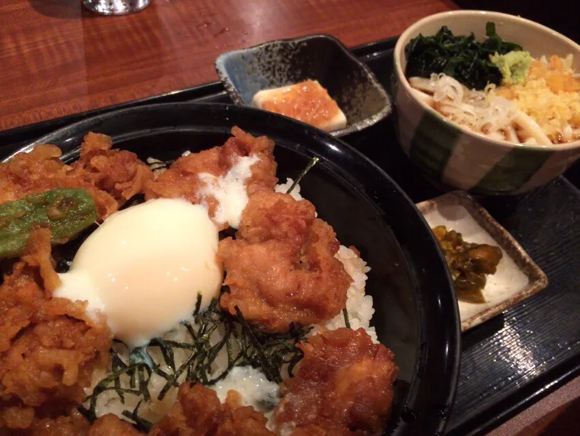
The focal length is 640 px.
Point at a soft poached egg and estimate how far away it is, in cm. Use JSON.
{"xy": [147, 268], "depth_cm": 21.9}
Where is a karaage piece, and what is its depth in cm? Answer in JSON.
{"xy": [282, 265], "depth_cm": 21.9}
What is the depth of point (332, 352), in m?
0.206
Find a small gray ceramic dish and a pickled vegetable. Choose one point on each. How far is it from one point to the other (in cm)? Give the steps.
Small gray ceramic dish: pixel (305, 67), depth ≈ 36.2 cm
Pickled vegetable: pixel (467, 263), depth ≈ 27.4 cm
Gap across the image ≈ 12.5 cm
Depth gap = 36.2 − 27.4 = 8.8 cm
Distance = √(gap across the image² + depth gap²) = √(12.5² + 8.8²) = 15.3 cm
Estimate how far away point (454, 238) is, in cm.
28.6
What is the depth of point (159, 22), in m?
0.384
